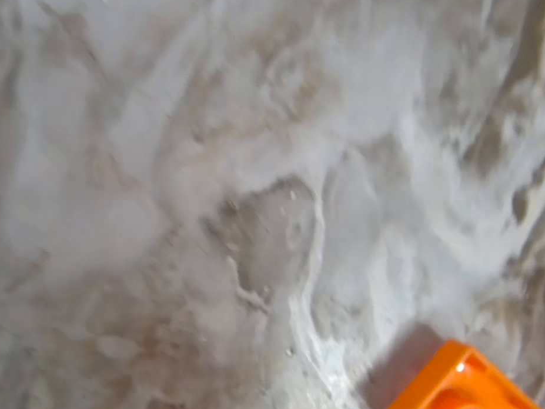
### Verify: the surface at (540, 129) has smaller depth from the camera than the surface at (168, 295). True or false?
False

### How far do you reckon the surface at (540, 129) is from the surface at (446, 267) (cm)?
4.7

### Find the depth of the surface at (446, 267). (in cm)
13.4

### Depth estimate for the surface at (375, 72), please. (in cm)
13.4

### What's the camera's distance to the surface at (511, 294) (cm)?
13.8

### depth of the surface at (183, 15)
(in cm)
12.4

